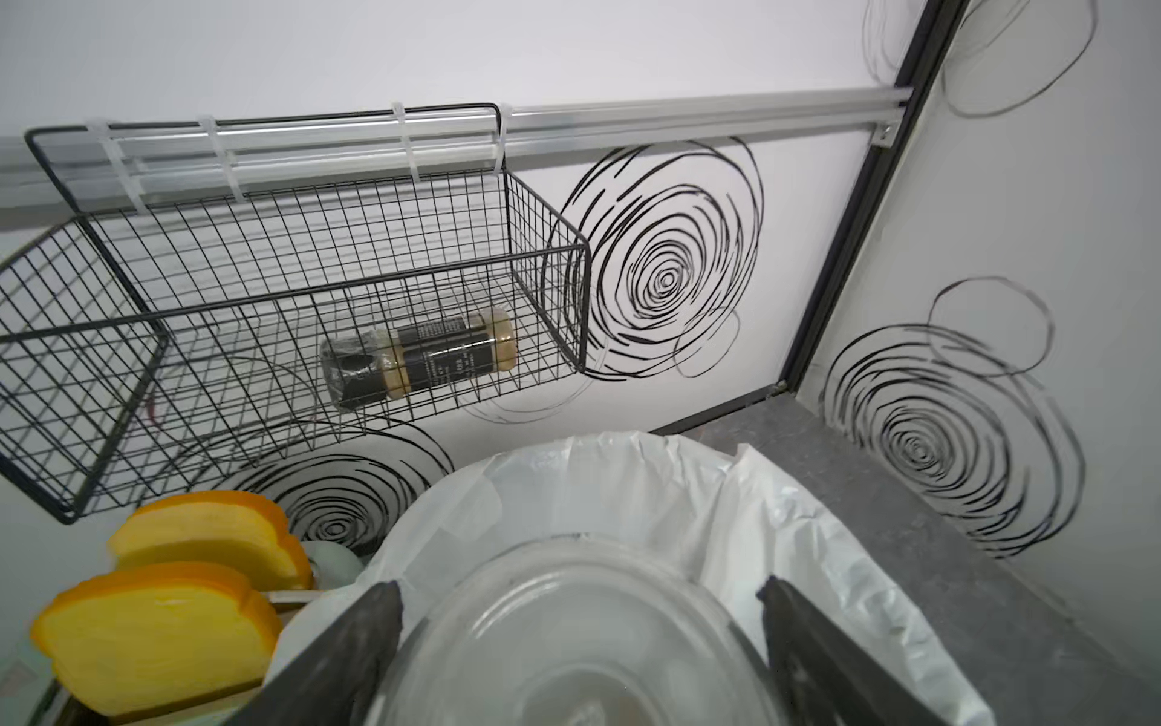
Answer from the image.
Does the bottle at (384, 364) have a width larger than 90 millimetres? No.
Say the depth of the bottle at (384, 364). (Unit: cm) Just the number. 22.6
